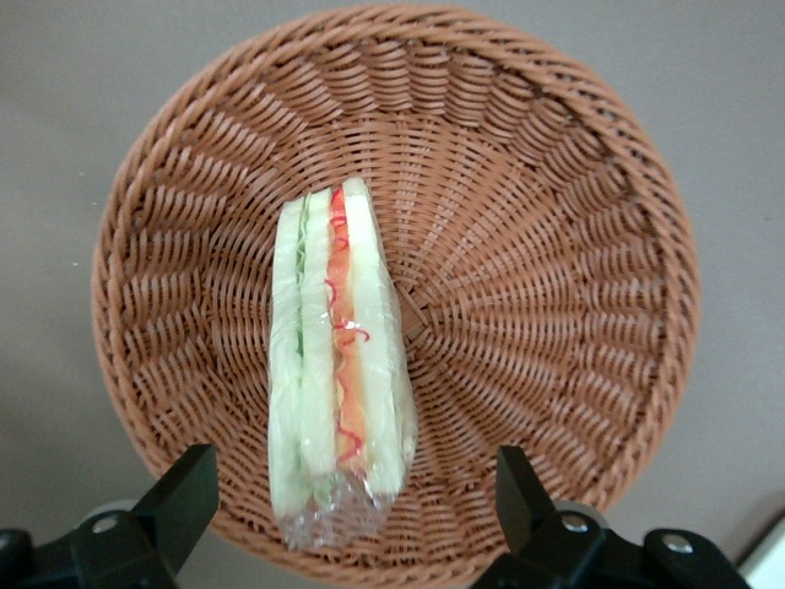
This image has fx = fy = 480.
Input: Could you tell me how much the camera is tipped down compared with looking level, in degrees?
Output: 78
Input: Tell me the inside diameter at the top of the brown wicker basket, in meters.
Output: 0.271
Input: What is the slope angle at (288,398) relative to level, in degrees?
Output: 42
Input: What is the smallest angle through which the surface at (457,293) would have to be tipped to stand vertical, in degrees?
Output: 88
